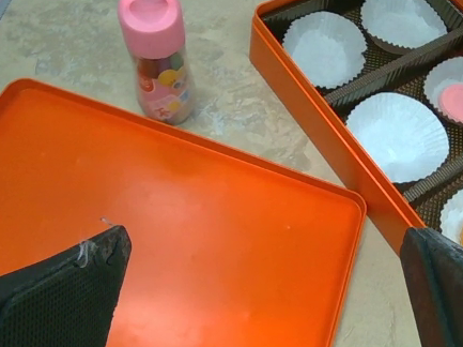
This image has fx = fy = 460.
Which way should the gripper drift, left or right, to bump into the pink cookie?
[A] right
[B] left
[A]
To start with the leftmost of the two items in the image, which should the arm pick up, the pink cookie or the orange lid?
[A] the orange lid
[B] the pink cookie
[A]
After a left-right flip of the image, is the pink-capped bottle seen at 150,11 to the left or right of the orange lid?
[A] right
[B] left
[B]
Does a band rising from the image's bottom edge touch the pink cookie before it touches the pink-capped bottle seen at 150,11?
[A] yes
[B] no
[A]
If the photo were rotated 180 degrees, which side would the orange box seen at 404,206 end up on, left or right?
[A] right
[B] left
[B]
